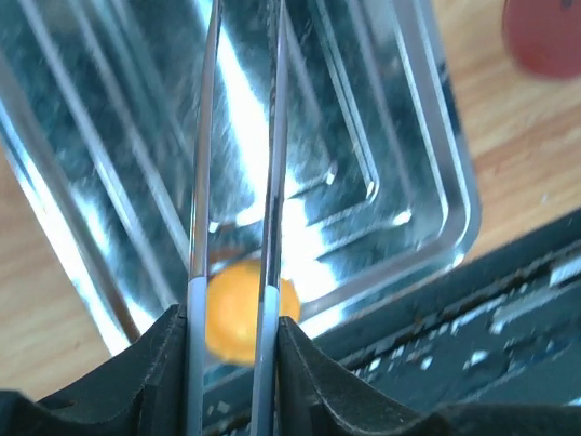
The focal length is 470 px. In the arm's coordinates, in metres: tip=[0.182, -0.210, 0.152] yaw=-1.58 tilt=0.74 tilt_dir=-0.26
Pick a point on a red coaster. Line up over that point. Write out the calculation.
Red coaster: at (555, 29)
Going straight down, the gripper lands at: (185, 256)
Offset right in the image ≈ 0.248 m
Offset up in the image ≈ 0.151 m
Image right, in the arm's axes = (cos(yaw), sin(yaw)) = (cos(-1.58), sin(-1.58)) = (-0.009, -1.000)
Image up, in the arm's axes = (-sin(yaw), cos(yaw)) = (1.000, -0.009)
Move = offset right × image right + offset up × image up = 0.248 × (-0.009, -1.000) + 0.151 × (1.000, -0.009) = (0.149, -0.249) m
Target = tip + move = (0.182, -0.210) + (0.149, -0.249) = (0.331, -0.459) m
Length of the move = √(0.149² + (-0.249)²) = 0.290 m
Lined up before moving (within 0.02 m)? 0.290 ≥ 0.02, so no
